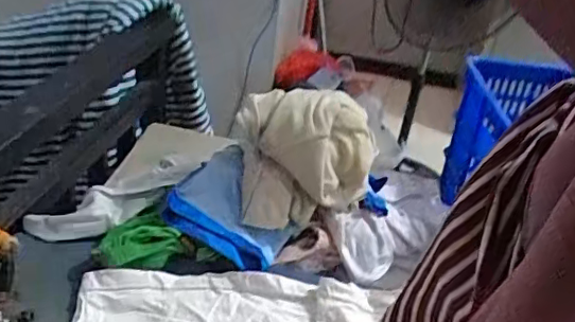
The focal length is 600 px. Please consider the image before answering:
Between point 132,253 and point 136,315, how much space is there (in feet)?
0.256

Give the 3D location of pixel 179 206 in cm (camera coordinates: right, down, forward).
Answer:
(-14.1, 5.9, 79.3)

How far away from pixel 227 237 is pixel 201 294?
83mm

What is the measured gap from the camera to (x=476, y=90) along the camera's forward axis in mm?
1169

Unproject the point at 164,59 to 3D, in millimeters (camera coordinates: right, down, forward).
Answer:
(-237, -196, 1172)

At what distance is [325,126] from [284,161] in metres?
0.069

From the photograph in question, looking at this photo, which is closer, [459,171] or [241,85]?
[459,171]

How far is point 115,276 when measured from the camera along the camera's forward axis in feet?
2.344

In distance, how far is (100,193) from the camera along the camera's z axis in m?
0.795

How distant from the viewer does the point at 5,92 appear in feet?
3.964

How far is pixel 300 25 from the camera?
225.6cm

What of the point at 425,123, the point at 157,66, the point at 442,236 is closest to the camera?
the point at 442,236

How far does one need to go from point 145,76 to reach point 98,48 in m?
0.099

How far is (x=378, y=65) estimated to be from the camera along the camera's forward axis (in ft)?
9.098

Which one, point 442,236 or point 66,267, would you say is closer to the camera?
point 442,236

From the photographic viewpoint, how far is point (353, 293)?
714mm

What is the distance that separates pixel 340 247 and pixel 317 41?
1.715 meters

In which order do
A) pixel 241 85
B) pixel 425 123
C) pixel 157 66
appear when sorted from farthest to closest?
pixel 425 123 > pixel 241 85 > pixel 157 66

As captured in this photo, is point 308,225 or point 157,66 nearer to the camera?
point 308,225

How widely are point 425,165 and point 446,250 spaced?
2239mm

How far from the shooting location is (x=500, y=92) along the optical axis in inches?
46.10

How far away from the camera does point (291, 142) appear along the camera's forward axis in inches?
30.97

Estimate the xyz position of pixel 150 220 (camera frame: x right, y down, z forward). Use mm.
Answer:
(-177, 77, 781)
